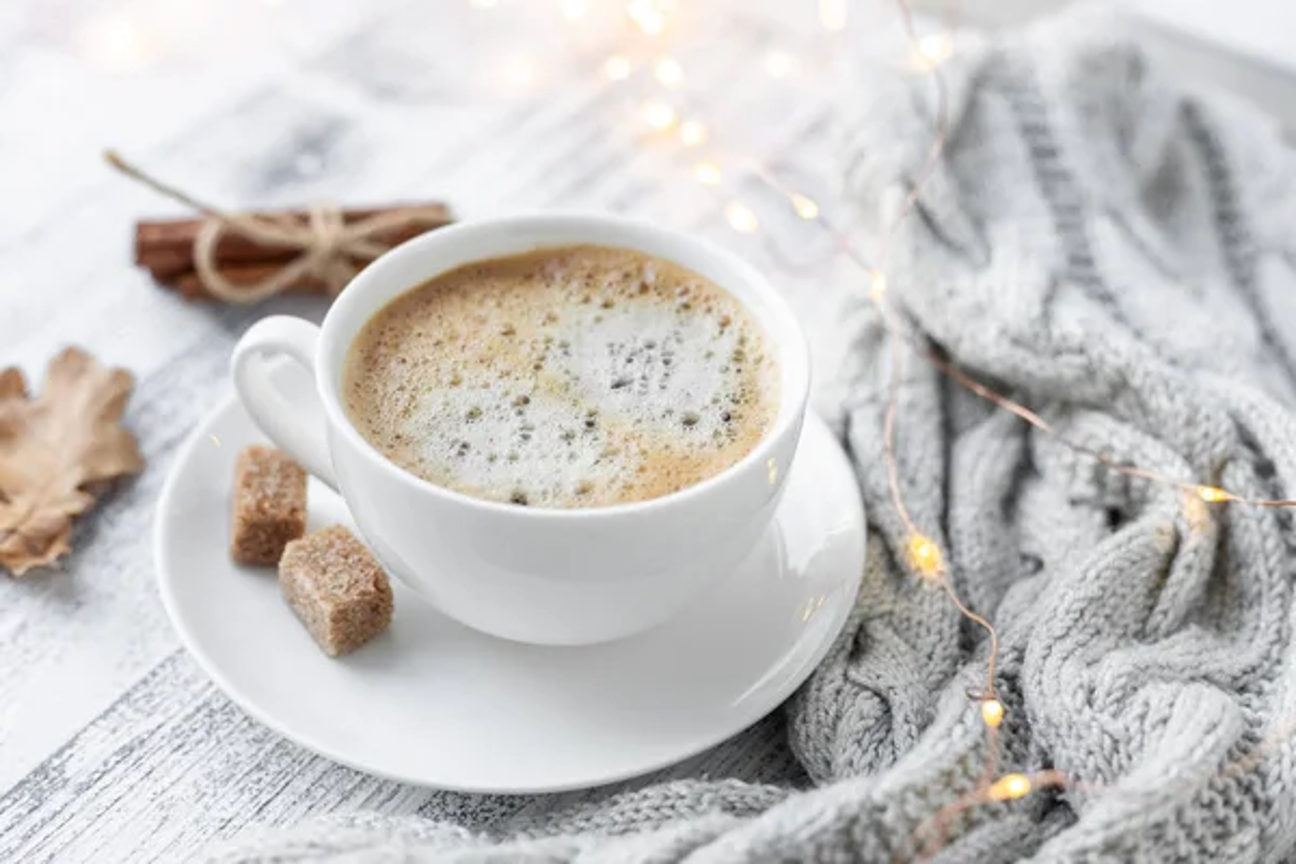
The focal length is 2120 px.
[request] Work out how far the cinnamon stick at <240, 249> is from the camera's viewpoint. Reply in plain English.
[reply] The distance from the camera to the cinnamon stick at <240, 249> is 559 millimeters.
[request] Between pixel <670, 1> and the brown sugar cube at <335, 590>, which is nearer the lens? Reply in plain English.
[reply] Comparing the brown sugar cube at <335, 590> and pixel <670, 1>, the smaller distance from the camera belongs to the brown sugar cube at <335, 590>.
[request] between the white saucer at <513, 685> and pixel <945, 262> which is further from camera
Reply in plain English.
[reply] Comparing how far the white saucer at <513, 685> and pixel <945, 262> are from the camera, the farther is pixel <945, 262>.
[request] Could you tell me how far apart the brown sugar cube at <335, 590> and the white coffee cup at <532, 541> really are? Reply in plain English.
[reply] Measured point to point, the brown sugar cube at <335, 590> and the white coffee cup at <532, 541> are 53 millimeters apart.
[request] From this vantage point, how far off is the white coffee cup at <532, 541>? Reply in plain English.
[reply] From the lens, the white coffee cup at <532, 541> is about 411 millimeters away.
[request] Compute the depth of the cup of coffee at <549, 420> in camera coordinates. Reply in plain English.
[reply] Along the camera's viewing axis, the cup of coffee at <549, 420> is 443 millimeters out.
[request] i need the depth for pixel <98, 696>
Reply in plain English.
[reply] Relative to the camera, pixel <98, 696> sits at a depth of 456 millimeters.
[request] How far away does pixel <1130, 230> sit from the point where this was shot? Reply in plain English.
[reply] Seen from the camera, pixel <1130, 230> lies at a depth of 576 millimeters.
